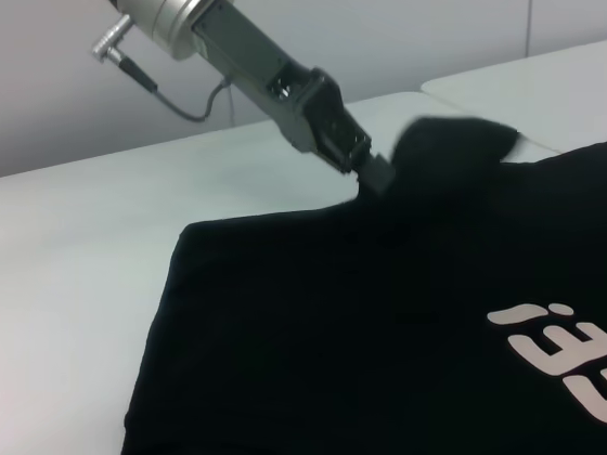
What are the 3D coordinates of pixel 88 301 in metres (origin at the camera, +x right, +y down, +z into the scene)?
(-0.153, 0.053, 0.467)

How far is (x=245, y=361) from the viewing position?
0.371 metres

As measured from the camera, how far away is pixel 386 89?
856mm

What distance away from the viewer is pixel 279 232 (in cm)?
49.7

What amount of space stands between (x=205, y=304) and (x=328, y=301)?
0.080 meters

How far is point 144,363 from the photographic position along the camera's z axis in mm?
378

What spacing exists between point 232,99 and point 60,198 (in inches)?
10.12

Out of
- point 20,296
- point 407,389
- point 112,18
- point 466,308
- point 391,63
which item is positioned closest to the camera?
point 407,389

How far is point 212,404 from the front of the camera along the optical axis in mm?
342

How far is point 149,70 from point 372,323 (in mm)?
491

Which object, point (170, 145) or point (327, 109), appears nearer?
point (327, 109)

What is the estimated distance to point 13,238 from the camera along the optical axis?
0.571 metres

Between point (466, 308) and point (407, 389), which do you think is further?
point (466, 308)

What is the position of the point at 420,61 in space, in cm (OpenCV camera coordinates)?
(15.0, -21.4, 85.3)

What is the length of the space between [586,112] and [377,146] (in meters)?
0.216

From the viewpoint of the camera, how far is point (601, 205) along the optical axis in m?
0.494

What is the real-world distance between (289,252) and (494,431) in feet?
0.666

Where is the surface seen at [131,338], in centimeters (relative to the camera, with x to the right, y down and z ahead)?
(-11.0, 7.1, 42.1)

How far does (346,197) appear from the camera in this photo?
0.558 m

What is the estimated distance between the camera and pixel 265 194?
0.587 m

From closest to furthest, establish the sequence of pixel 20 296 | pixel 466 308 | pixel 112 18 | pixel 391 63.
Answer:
1. pixel 466 308
2. pixel 20 296
3. pixel 112 18
4. pixel 391 63

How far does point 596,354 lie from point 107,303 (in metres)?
0.313

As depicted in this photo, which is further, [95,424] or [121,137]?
[121,137]
